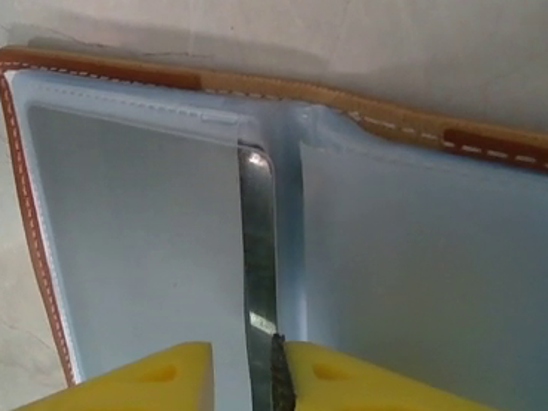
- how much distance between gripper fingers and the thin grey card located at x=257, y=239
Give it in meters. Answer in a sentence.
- From the fingertips, the distance to the thin grey card located at x=257, y=239 comes to 0.021 m.
